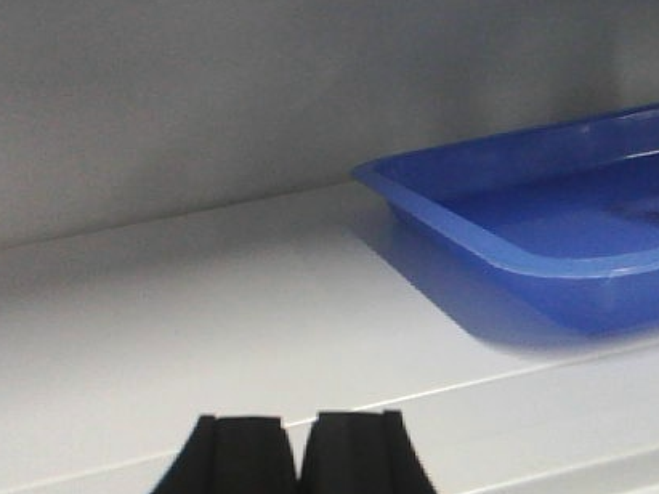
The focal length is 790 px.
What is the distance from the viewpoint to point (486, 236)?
294 mm

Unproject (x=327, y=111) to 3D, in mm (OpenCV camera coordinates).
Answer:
(-1, -100, 582)

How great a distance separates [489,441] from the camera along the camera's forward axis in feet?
0.71

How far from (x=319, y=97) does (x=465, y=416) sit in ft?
1.26

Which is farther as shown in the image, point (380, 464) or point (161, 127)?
point (161, 127)

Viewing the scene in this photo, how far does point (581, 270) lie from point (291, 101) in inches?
14.14

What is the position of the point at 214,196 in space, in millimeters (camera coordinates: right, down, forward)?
(-85, -37, 578)

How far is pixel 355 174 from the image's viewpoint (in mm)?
448

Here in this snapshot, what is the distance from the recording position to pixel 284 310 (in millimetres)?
344

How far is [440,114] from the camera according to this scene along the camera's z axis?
1.975 feet

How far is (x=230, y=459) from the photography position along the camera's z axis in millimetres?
99

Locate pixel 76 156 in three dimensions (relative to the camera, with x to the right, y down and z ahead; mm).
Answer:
(-178, -64, 550)

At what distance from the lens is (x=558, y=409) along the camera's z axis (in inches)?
8.92

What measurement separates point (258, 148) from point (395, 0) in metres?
0.14

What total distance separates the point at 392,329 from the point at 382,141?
315 millimetres

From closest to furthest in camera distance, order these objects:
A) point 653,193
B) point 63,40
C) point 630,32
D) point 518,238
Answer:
point 518,238 → point 653,193 → point 63,40 → point 630,32

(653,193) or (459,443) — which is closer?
(459,443)

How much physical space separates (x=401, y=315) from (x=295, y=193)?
274 mm

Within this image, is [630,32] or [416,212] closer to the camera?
[416,212]

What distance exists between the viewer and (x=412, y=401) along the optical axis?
0.802 feet

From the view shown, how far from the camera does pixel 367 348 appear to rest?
288mm

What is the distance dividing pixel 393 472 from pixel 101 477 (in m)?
0.16

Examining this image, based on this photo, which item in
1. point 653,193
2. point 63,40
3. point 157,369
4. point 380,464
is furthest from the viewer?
point 63,40
